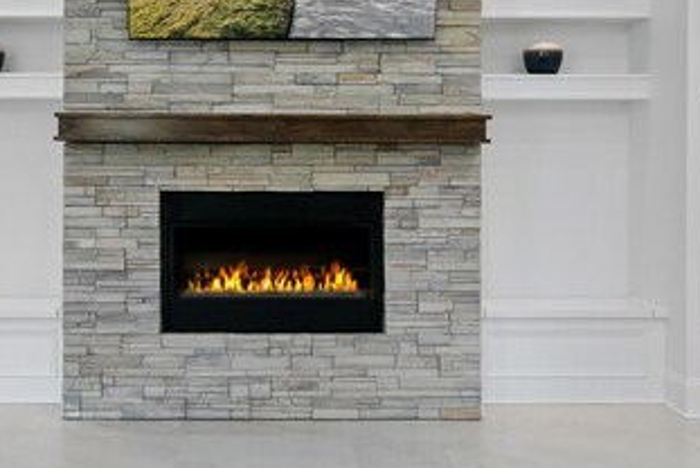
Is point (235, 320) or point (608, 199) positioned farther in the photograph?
point (608, 199)

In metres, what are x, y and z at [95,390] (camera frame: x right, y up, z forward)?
(-1.21, -0.74, 4.39)

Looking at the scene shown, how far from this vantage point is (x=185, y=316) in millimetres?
4468

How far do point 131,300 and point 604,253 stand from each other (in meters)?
2.61

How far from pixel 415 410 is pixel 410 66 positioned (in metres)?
1.65

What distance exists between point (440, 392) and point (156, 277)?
1.46 metres

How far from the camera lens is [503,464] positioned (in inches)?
153

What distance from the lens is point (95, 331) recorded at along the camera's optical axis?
441cm

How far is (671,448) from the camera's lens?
4135 mm

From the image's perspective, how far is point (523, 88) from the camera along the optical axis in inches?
191

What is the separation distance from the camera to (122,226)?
4.40m

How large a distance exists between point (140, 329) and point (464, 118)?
1839 millimetres

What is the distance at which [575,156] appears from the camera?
5.25 m

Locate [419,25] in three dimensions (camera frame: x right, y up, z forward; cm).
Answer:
(33, 100, 442)

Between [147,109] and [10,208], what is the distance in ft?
3.83

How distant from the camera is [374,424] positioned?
4449 millimetres

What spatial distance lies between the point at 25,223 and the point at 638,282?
3353 millimetres

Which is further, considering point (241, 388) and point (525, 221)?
point (525, 221)

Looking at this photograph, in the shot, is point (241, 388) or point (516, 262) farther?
point (516, 262)

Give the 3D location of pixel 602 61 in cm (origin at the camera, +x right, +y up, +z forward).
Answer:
(140, 97, 525)

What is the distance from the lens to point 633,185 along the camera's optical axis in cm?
522
